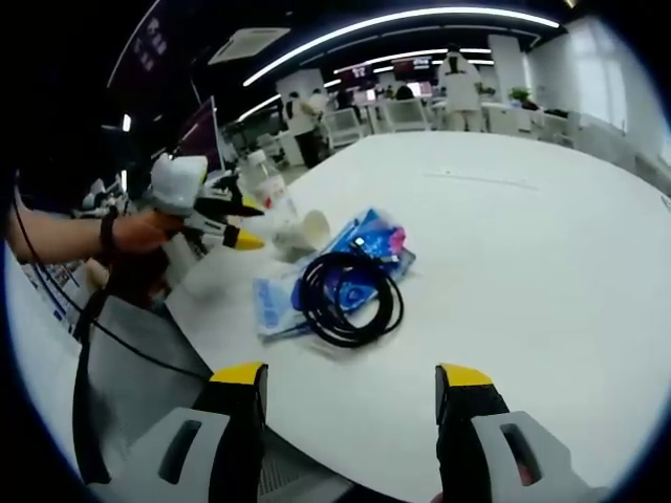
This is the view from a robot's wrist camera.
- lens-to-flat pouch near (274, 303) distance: 29 centimeters.
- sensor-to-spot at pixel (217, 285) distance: 39 centimeters.
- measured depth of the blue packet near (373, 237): 30 centimeters.
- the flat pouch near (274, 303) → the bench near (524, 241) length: 38 centimeters.
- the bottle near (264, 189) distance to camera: 39 centimeters.
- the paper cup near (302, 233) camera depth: 33 centimeters.
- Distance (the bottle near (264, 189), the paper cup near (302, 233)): 14 centimeters.
